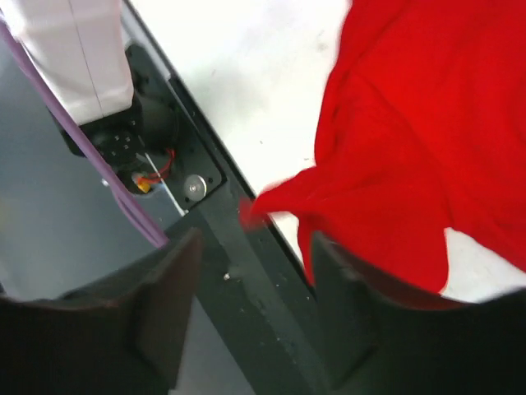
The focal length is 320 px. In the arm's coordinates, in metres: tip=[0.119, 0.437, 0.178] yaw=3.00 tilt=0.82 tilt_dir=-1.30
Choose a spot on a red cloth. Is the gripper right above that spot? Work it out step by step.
Red cloth: pixel (421, 152)
Going straight down, the gripper lands at: (328, 195)
Error right in the picture ≈ 0.076 m
Error up in the picture ≈ 0.039 m
Picture right, in the arm's axes = (cos(yaw), sin(yaw)) = (cos(3.00), sin(3.00)) = (-0.990, 0.141)
Picture up, in the arm's axes = (-sin(yaw), cos(yaw)) = (-0.141, -0.990)
Move = error right × picture right + error up × picture up = 0.076 × (-0.990, 0.141) + 0.039 × (-0.141, -0.990) = (-0.081, -0.028) m
New position = tip + move = (0.119, 0.437) + (-0.081, -0.028) = (0.038, 0.409) m
Length of the move = √((-0.081)² + (-0.028)²) = 0.086 m
Lined up (within 0.02 m)? 0.086 ≥ 0.02, so no
